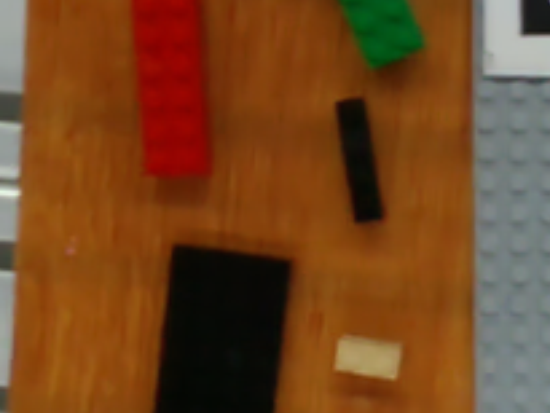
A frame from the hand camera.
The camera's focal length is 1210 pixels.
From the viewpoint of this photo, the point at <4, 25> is 13.0in away.
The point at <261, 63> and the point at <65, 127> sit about 2.2in from each other.
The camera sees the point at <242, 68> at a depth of 12.6in.
